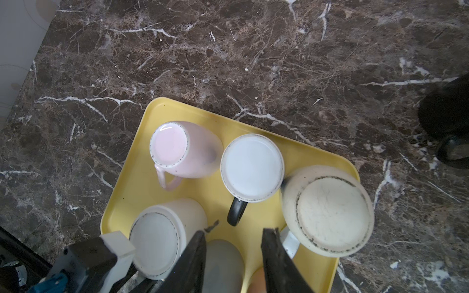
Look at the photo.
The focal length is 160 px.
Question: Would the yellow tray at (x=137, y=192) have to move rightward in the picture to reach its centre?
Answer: Yes.

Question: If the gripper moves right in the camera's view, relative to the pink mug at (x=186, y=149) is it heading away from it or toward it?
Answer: Away from it.

